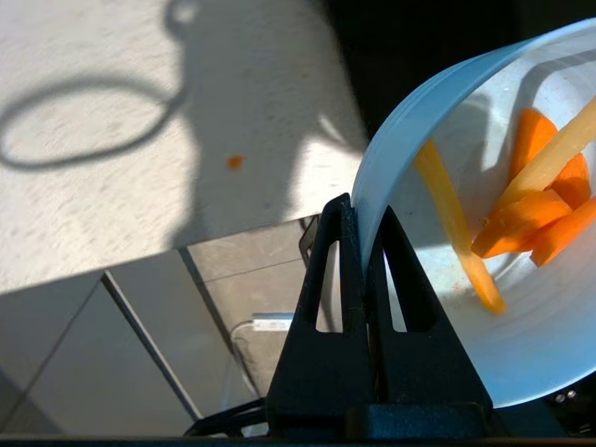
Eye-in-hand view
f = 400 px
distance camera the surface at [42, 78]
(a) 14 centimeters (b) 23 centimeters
(b) 23 centimeters
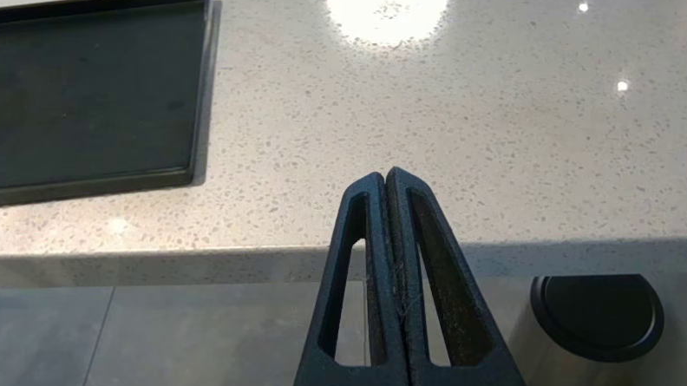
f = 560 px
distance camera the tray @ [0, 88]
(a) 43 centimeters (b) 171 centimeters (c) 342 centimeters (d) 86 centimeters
(a) 43 centimeters
